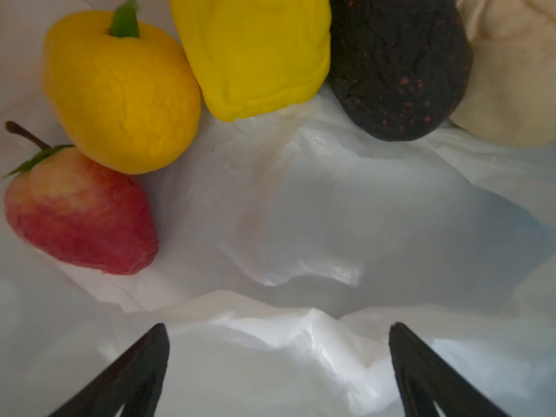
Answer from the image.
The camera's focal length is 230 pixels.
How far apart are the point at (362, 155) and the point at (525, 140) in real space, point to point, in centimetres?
Roughly 7.3 centimetres.
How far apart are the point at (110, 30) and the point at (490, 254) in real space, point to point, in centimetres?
Roughly 23.4 centimetres.
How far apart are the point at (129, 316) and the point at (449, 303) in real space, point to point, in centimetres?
Roughly 21.3 centimetres.
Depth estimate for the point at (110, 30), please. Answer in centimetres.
Roughly 9.5 centimetres.
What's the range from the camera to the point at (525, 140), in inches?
Roughly 4.2 inches.
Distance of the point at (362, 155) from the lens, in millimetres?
Roughly 145 millimetres.
